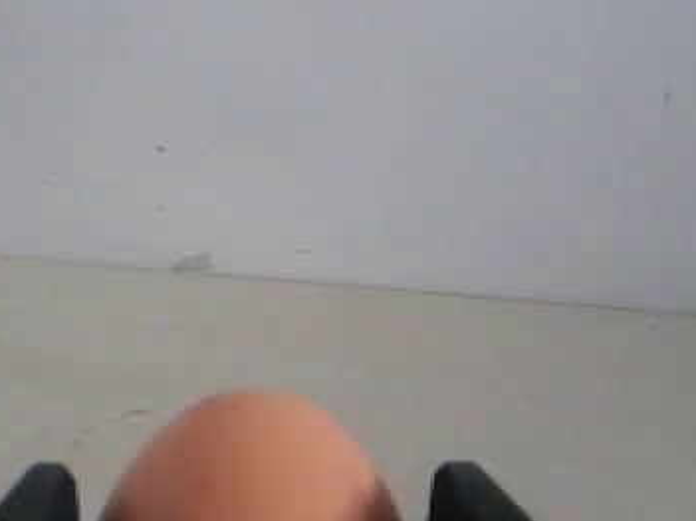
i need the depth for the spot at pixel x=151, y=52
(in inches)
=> ~17.7 in
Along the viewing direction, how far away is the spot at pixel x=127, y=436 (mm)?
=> ~377 mm
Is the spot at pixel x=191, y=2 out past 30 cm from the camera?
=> yes
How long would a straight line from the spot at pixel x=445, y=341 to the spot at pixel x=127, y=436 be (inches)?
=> ~5.9 in
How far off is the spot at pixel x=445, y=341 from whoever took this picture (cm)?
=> ~44.3 cm
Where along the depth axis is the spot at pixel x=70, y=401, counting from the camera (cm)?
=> ~39.9 cm
